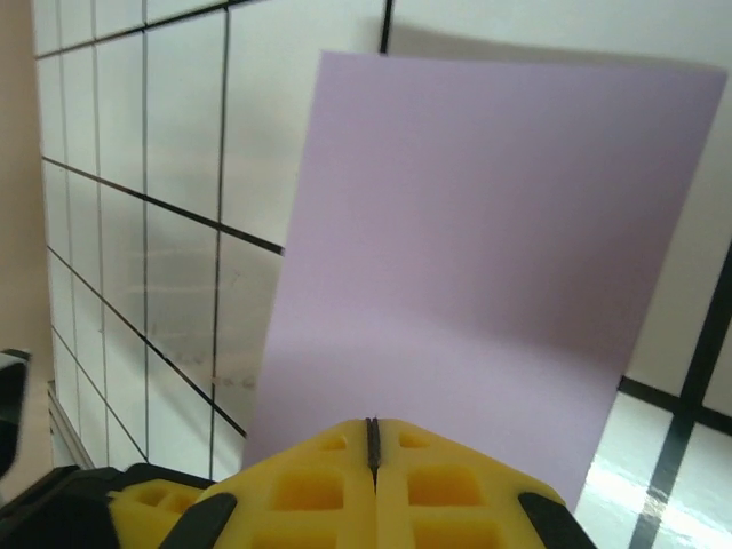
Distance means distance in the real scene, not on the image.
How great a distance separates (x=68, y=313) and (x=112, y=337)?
0.156 meters

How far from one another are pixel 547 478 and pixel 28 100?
0.608m

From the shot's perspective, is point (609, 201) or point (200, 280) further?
point (200, 280)

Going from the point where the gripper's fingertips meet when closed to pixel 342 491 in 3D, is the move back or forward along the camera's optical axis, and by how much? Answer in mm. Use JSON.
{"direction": "back", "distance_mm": 27}

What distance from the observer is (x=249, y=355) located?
0.710 ft

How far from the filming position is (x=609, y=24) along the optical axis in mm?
95

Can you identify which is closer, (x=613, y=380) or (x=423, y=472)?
(x=423, y=472)

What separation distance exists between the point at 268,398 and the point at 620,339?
0.507 ft

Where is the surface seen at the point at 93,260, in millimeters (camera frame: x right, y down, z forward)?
(-237, -17, 391)

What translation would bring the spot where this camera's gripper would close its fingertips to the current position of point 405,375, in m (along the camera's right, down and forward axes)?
(0.011, -0.003, 0.054)

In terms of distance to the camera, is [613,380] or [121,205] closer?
[613,380]

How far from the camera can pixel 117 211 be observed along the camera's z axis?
333 mm

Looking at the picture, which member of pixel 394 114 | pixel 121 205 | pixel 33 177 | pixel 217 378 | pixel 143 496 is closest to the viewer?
pixel 394 114

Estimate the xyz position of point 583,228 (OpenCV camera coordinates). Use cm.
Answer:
(5.0, -1.2, 10.3)

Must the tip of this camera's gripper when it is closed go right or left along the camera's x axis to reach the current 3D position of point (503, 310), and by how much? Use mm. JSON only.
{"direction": "right", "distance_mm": 35}

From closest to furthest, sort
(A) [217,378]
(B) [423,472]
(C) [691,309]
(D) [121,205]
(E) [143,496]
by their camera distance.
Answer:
(B) [423,472], (C) [691,309], (E) [143,496], (A) [217,378], (D) [121,205]

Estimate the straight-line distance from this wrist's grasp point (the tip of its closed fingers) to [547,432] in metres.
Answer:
0.050

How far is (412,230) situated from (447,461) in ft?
0.263

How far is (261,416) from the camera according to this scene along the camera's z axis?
215 mm

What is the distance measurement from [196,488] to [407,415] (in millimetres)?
89

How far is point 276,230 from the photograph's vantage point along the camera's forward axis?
0.190 m

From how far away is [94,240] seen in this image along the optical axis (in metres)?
0.384

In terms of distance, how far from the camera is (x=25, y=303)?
541mm

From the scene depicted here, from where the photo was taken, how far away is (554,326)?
4.36 inches

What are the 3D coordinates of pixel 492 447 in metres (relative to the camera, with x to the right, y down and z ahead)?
(0.036, 0.047, 0.127)

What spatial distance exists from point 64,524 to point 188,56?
0.214 meters

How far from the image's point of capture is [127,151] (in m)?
0.305
